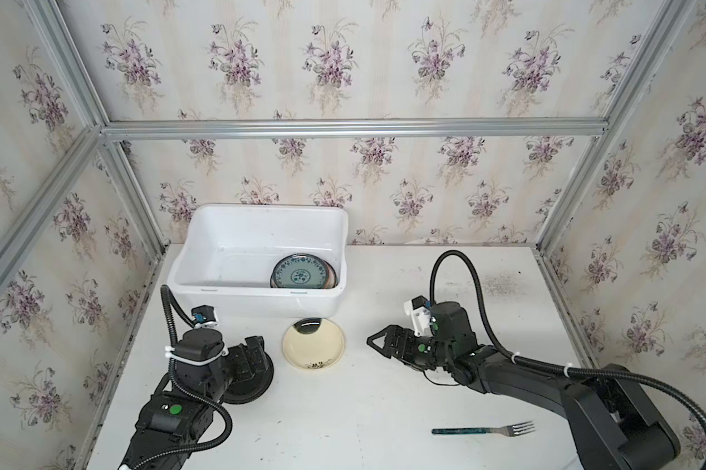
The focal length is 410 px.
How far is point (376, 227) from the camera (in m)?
1.25
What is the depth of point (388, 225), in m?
1.25
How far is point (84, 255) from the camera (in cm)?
92.8
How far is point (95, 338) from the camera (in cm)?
96.6
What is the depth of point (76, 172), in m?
0.84
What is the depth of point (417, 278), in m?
1.18
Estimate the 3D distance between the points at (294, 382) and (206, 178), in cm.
61.6
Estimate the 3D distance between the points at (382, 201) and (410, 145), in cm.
18.4
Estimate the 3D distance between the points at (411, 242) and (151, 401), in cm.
91.2
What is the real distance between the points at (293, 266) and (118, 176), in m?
0.50
